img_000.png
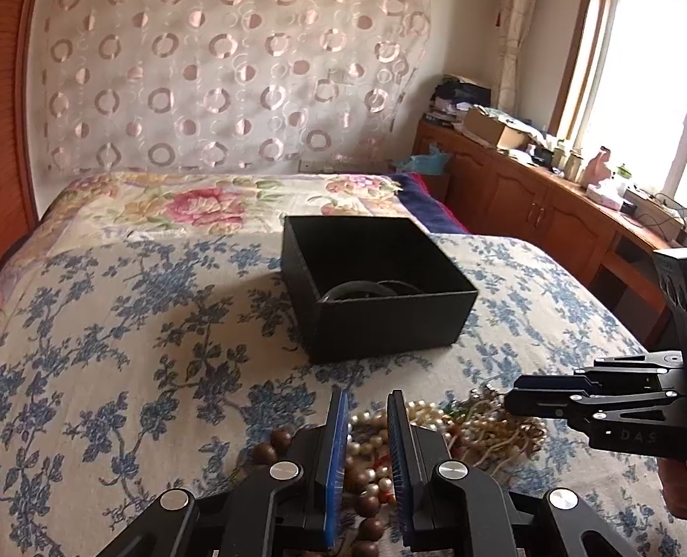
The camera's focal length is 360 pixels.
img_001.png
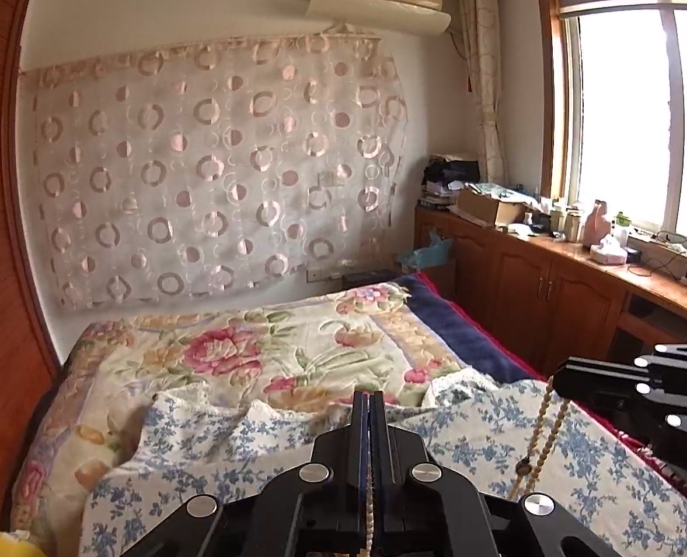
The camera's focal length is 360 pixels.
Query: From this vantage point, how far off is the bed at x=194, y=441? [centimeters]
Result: Approx. 71.2 cm.
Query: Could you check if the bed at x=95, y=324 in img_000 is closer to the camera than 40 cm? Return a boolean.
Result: True
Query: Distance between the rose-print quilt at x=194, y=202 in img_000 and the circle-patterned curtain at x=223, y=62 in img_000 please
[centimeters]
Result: Approx. 107.1 cm.
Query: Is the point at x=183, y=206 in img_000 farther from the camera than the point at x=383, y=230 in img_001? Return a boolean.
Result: False
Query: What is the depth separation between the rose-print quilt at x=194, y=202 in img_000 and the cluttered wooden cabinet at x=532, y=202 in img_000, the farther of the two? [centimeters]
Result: Approx. 33.4 cm.
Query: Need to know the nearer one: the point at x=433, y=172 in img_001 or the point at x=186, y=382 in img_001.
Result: The point at x=186, y=382 in img_001.
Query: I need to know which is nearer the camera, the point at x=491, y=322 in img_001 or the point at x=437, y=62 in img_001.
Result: The point at x=491, y=322 in img_001.
